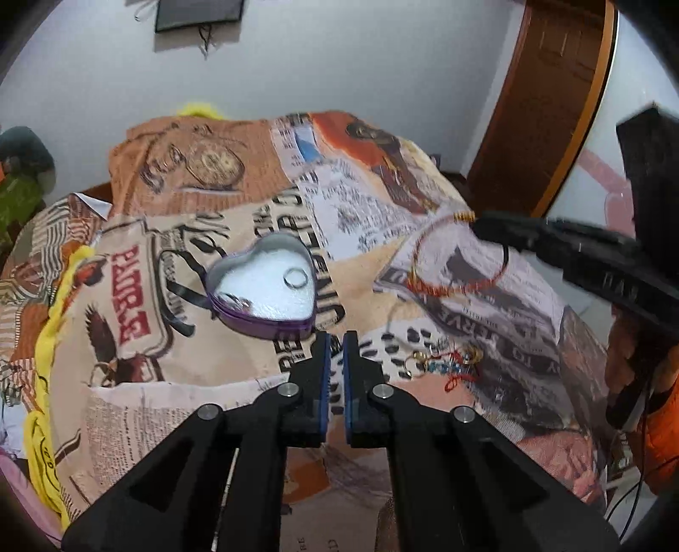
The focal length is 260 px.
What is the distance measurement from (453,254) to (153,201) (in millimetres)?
475

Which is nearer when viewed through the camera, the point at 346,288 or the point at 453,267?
the point at 346,288

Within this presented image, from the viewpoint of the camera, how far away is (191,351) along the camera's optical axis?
188 mm

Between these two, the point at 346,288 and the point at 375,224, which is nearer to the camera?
the point at 346,288

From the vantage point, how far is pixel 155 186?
0.36 meters

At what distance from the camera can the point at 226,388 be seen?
6.89 inches

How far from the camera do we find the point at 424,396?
0.16 meters

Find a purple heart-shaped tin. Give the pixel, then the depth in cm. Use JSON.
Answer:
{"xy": [263, 285], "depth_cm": 22.5}

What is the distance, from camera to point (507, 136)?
151.2cm

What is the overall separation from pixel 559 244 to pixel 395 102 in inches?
65.84

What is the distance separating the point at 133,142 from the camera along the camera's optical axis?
34.7cm

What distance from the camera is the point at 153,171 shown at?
356mm

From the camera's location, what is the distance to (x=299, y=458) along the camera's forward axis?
0.472 ft

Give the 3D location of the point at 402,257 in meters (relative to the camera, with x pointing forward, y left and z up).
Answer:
(0.267, -0.064, 0.017)

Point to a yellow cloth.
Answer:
[47, 340]

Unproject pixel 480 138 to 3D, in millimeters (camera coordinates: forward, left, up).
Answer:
(1746, -1177, 1133)

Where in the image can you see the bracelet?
[458,255]

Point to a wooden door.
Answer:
[539,106]

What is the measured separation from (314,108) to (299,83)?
0.18 meters

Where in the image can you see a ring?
(296, 278)

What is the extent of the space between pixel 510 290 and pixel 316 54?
1.38 meters

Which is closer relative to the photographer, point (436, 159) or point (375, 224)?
point (375, 224)
